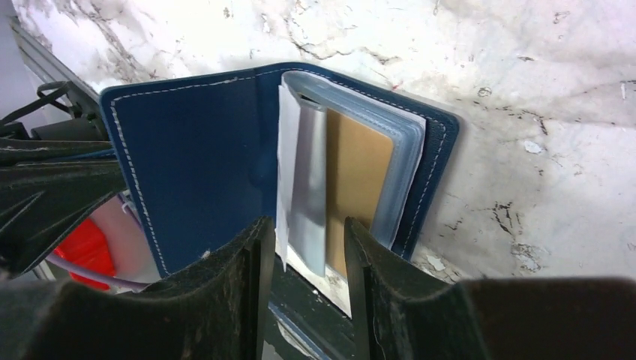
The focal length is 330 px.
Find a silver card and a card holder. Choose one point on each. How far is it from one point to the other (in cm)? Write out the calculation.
Silver card: pixel (308, 188), depth: about 15.1 cm
Card holder: pixel (195, 172), depth: about 14.6 cm
Offset across the image: about 5.1 cm
Depth offset = 15.1 - 14.6 = 0.5 cm
Straight-line distance = sqrt(offset across the image^2 + depth offset^2) = sqrt(5.1^2 + 0.5^2) = 5.1 cm
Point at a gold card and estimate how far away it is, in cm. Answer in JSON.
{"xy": [361, 179], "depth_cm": 13.8}
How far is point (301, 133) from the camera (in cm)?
13.6
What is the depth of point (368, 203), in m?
0.141
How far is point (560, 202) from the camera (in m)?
0.105
